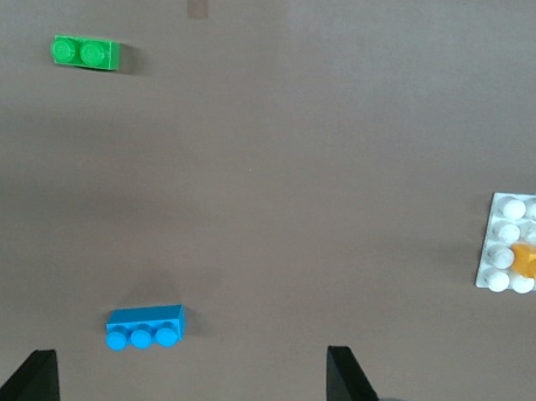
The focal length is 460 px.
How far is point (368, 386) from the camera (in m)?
0.128
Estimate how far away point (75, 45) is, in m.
0.489
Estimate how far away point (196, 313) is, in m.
0.610
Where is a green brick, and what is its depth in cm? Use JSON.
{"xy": [70, 50], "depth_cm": 48.5}
